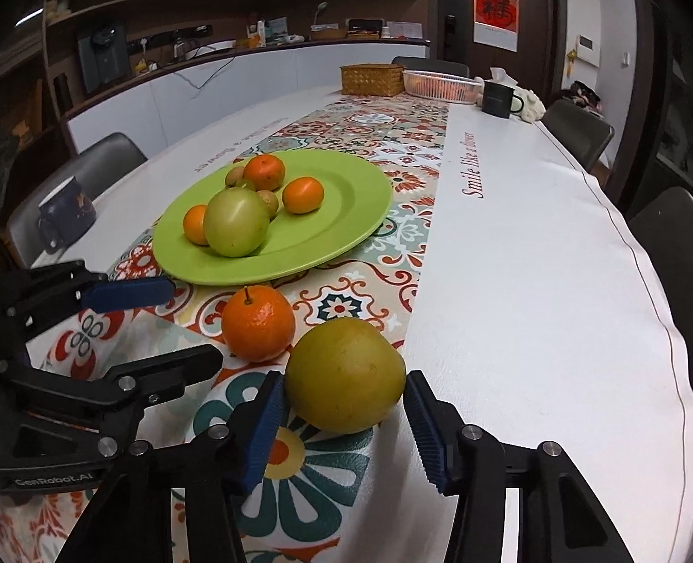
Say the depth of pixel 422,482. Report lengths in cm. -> That's 10.3 cm.
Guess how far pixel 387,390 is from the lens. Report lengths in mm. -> Estimated at 104 mm.
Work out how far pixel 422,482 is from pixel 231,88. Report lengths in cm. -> It's about 165.6 cm.
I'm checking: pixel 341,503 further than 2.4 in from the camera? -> Yep.
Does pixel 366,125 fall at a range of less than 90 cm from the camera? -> Yep.
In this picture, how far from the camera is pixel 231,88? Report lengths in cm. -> That's 115.9 cm.
